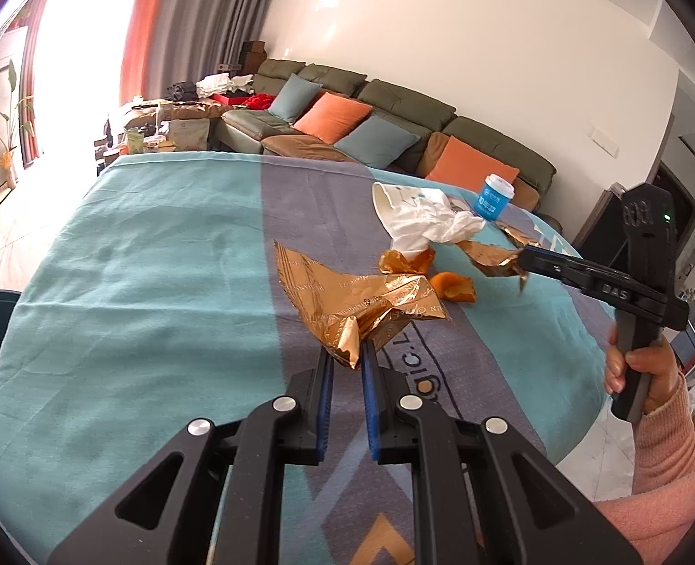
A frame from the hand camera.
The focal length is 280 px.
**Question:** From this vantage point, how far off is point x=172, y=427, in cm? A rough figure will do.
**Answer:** Around 10cm

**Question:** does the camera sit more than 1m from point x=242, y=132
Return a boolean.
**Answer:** True

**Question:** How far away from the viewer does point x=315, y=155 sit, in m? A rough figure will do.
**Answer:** Around 1.47m

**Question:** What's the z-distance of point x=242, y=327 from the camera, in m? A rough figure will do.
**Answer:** Around 0.16m

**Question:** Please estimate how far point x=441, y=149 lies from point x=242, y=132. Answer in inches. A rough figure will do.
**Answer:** Around 56in

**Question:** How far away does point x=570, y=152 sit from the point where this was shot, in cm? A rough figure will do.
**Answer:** Around 111cm

